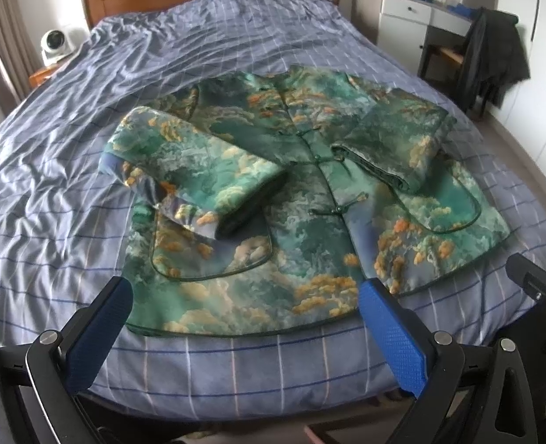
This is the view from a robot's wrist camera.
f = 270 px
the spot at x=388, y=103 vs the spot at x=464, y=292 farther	The spot at x=388, y=103.
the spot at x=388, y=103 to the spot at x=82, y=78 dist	103 centimeters.
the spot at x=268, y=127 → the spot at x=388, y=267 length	32 centimeters.
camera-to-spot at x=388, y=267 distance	28 centimeters.
